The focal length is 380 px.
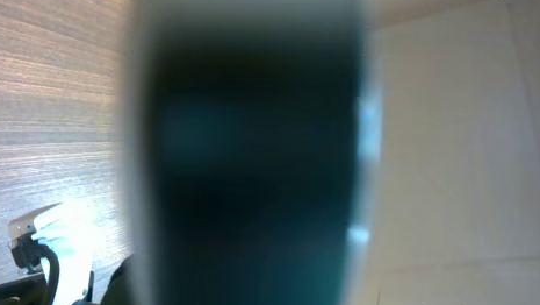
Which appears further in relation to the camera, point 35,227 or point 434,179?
point 434,179

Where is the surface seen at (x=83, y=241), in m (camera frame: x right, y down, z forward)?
(-0.144, 0.069, 0.279)

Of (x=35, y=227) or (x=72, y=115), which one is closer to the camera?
(x=35, y=227)

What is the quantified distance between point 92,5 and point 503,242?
40.84 inches

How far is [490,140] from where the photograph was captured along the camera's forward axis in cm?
96.4

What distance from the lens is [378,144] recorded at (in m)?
1.04

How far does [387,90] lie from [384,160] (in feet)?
0.61

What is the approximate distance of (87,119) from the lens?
0.46m

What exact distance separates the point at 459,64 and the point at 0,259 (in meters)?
1.02

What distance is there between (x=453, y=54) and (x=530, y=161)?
318 mm

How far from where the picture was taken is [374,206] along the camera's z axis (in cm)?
105.4

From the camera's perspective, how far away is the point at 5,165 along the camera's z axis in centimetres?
34.7

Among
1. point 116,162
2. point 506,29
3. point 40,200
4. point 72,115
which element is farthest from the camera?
point 506,29

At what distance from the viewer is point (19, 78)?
37.5 cm

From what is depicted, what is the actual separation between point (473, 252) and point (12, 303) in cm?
102.6

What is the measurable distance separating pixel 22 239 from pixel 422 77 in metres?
0.98

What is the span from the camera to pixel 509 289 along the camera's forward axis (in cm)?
96.2

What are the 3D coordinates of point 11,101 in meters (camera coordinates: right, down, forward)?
(-0.263, -0.051, 0.363)

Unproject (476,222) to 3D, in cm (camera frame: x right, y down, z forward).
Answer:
(52.3, 17.9, 98.2)

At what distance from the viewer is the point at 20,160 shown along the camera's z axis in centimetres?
36.3

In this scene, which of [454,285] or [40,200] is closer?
[40,200]

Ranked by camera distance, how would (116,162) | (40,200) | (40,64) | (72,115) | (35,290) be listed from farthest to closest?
(116,162) → (72,115) → (40,64) → (40,200) → (35,290)

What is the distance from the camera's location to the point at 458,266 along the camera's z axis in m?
1.00
